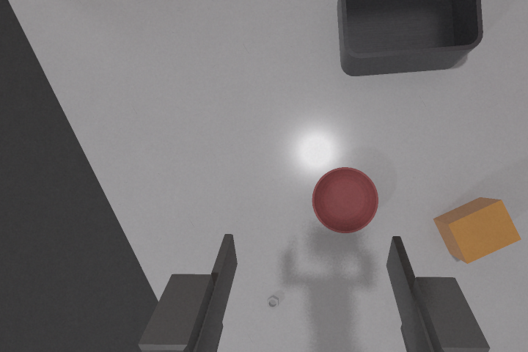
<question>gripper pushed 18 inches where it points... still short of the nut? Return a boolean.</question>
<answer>false</answer>
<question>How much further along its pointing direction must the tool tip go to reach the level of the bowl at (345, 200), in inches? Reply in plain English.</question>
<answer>Estimated 10 inches.</answer>
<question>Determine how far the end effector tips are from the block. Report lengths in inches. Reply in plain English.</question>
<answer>13 inches from the fingertips.</answer>
